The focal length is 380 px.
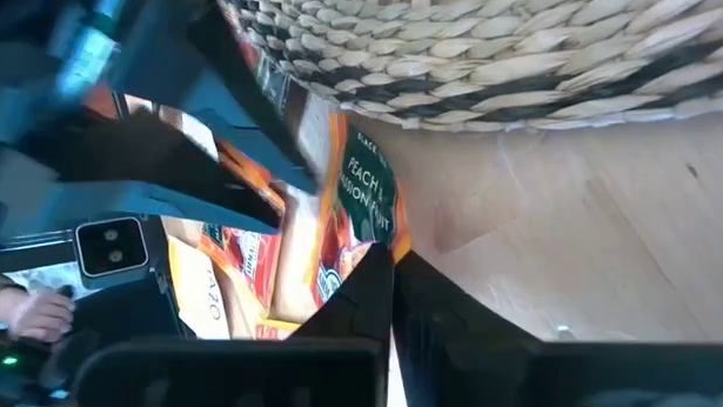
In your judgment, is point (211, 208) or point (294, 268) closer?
point (211, 208)

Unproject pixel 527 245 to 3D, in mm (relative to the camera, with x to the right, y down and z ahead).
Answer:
(40, 10, 93)

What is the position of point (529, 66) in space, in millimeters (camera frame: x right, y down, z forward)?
(36, -30, 83)

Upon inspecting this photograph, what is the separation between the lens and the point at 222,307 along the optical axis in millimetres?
223

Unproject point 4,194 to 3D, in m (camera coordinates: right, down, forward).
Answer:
(-0.105, -0.003, 0.109)

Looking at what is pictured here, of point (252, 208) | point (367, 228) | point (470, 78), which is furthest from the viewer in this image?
point (252, 208)

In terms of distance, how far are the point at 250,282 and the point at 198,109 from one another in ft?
0.349

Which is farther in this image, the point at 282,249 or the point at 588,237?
the point at 282,249

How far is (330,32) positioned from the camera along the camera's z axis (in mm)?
123

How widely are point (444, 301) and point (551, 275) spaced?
0.116 ft

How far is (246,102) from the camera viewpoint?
4.52 inches

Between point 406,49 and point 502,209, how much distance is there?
0.050 metres

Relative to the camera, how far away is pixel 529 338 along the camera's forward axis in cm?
5.9

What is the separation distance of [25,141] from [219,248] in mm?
114

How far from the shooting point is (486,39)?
0.293 feet

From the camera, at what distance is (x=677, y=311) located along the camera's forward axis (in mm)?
75

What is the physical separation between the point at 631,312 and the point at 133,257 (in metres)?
0.308

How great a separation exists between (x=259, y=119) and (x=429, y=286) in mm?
76

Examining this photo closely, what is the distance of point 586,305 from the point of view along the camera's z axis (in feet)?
0.281

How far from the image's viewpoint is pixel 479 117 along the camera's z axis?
94 millimetres

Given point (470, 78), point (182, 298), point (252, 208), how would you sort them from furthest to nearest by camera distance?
point (182, 298) → point (252, 208) → point (470, 78)

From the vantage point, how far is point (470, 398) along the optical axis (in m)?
0.051

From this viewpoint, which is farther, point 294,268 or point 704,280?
point 294,268
